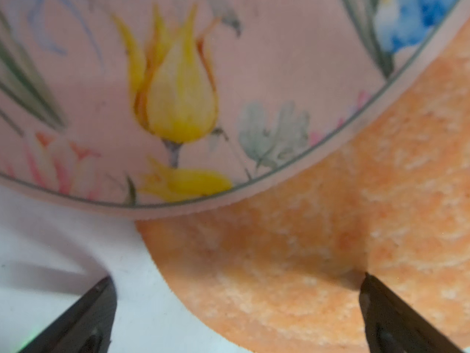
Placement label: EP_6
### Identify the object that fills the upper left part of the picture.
It is a pink round-edged item, like a plate or coaster, with a floral design.

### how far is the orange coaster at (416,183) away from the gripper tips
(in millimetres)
74mm.

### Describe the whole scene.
A pink, flower-patterned item with a curved edge overlaps a mottled orange, round-edged item on a pale surface. Two dark gripper fingertips show at the bottom of the close-up view.

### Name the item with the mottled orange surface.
A flat orange disc, possibly a coaster

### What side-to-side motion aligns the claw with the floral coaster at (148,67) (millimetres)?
Left: 21mm.

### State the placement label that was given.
The placement label is EP_6.

